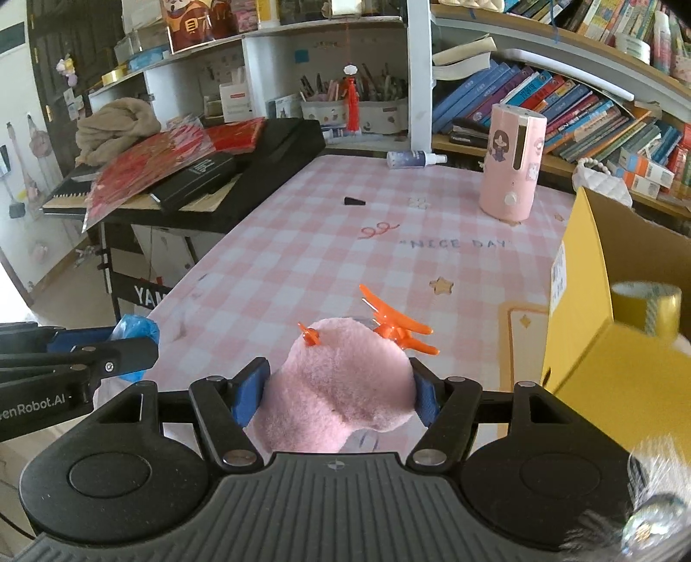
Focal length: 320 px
Please tell me whether point x=529, y=87 or point x=140, y=243 is farther from the camera.
=> Point x=140, y=243
Which one's further back, point x=349, y=31 or point x=149, y=394?
=> Point x=349, y=31
How far is point x=416, y=264 to point x=529, y=87?
=> 19.7 inches
Say whether point x=416, y=264 sits closer to the lens than point x=116, y=258 does.
=> Yes
